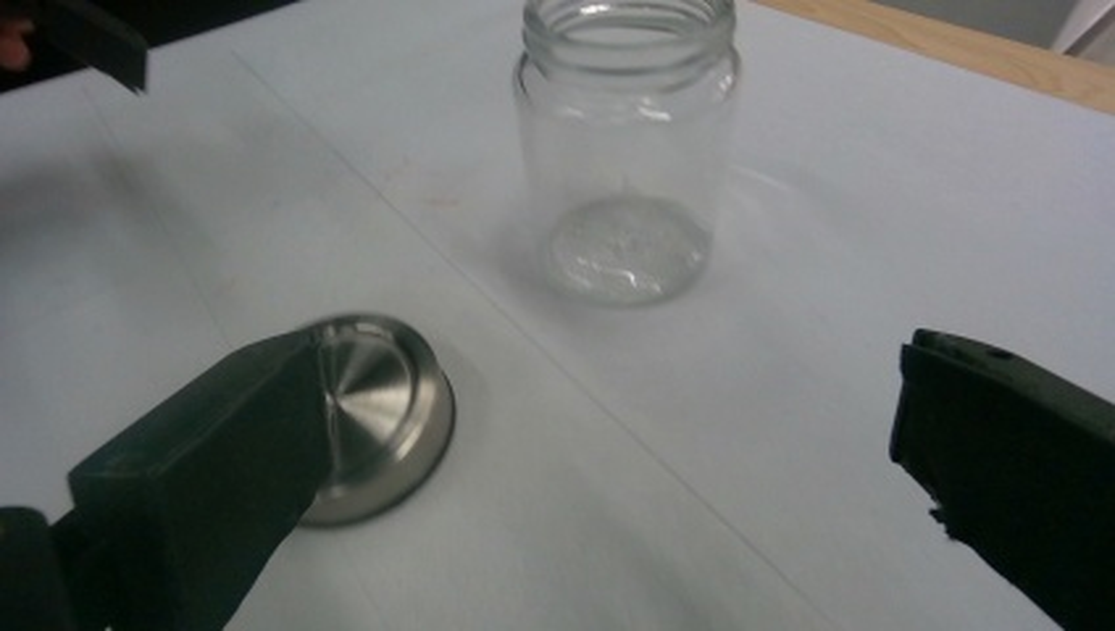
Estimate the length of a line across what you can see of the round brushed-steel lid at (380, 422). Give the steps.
Physical size ≈ 6.6 cm
Opposite edges: (376, 511), (385, 317)
Size in the image = √((385 - 376)² + (511 - 317)²) = 194 px
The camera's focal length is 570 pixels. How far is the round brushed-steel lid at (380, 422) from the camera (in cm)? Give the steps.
Depth = focal length · physical size / size in the image = 570 · 6.6 / 194 = 19.4 cm
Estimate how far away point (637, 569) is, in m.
0.163
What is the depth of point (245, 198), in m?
0.291
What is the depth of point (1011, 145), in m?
0.278
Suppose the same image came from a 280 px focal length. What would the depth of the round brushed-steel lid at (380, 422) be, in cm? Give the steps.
Depth = focal length · physical size / size in the image = 280 · 6.6 / 194 = 9.5 cm
